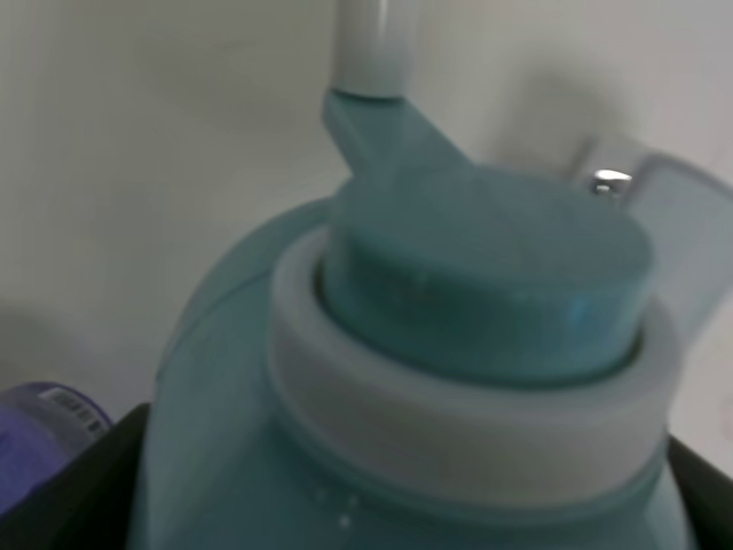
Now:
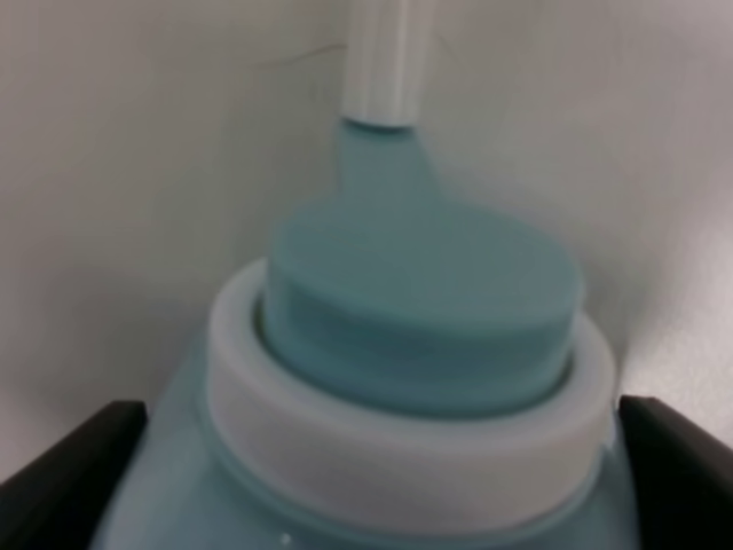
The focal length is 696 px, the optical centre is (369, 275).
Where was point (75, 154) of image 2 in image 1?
[131, 96]
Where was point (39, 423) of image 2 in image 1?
[88, 246]
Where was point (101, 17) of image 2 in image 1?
[152, 38]
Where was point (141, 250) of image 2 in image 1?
[155, 142]
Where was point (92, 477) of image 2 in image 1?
on the gripper
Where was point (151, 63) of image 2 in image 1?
[171, 56]
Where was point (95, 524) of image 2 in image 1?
on the gripper
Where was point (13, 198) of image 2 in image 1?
[99, 119]
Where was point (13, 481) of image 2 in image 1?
on the gripper
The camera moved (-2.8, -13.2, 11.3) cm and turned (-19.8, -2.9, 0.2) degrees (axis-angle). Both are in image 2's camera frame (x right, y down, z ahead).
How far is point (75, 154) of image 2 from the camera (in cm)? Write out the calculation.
Match in image 1: (131, 96)
Lens distortion: small
Without the rotation = (131, 96) rotated by (19.8, 2.9, -0.2) degrees = (132, -191)
Disparity in y = -191 - 154 = -345 px
Pixels from centre = -191 - 275 = -466 px
Depth = (focal length * move down - pixels from centre * move ahead) / disparity = (696 * (-13.2) - (-466) * 11.3) / (-345) = (-9187.2 - (-5265.8)) / (-345) = -3921.4 / (-345) = 11.4 cm
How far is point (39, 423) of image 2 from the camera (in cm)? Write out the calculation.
Match in image 1: (88, 246)
Lens distortion: small
Without the rotation = (88, 246) rotated by (19.8, 2.9, -0.2) degrees = (108, -5)
Disparity in y = -5 - 423 = -428 px
Pixels from centre = -5 - 275 = -280 px
Depth = (focal length * move down - pixels from centre * move ahead) / disparity = (696 * (-13.2) - (-280) * 11.3) / (-428) = (-9187.2 - (-3164)) / (-428) = -6023.2 / (-428) = 14.1 cm
